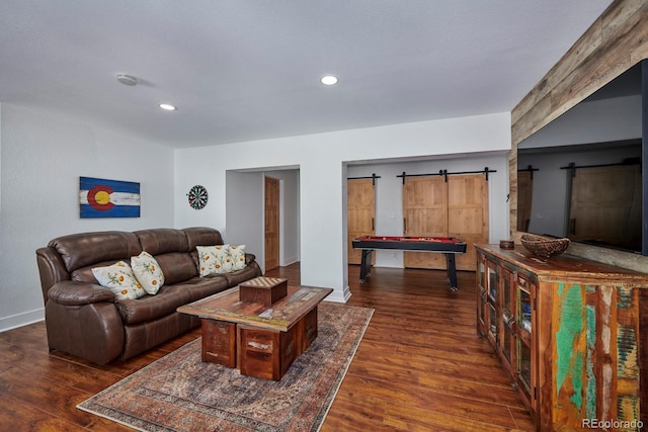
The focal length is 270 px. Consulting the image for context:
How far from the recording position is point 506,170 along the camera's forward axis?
5246 millimetres

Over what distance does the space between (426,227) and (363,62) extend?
4.42m

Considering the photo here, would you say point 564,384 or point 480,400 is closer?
point 564,384

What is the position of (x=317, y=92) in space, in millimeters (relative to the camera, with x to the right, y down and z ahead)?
(-65, -1219, 2639)

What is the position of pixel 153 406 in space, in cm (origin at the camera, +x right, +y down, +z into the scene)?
(-111, 123, 173)

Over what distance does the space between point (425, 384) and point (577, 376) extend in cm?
92

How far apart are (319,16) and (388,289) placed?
3827mm

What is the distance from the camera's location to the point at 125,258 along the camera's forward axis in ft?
10.1

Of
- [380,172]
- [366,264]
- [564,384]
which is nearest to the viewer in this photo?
[564,384]

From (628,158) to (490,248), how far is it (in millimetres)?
1199

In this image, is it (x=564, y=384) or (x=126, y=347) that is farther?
(x=126, y=347)

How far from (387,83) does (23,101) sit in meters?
3.82

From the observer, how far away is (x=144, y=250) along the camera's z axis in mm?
3264

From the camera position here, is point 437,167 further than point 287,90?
Yes

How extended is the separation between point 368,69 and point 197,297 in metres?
2.87

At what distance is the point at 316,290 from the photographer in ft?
8.81

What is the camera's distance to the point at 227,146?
15.1ft

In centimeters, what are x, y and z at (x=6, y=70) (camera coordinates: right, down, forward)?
(-261, -120, 220)

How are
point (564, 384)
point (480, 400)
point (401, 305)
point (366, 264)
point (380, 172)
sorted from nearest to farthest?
point (564, 384)
point (480, 400)
point (401, 305)
point (366, 264)
point (380, 172)

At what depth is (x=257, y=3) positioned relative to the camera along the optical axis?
1.49 meters

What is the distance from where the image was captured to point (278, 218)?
258 inches

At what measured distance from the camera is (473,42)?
1.86 metres

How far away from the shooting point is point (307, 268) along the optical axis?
411cm
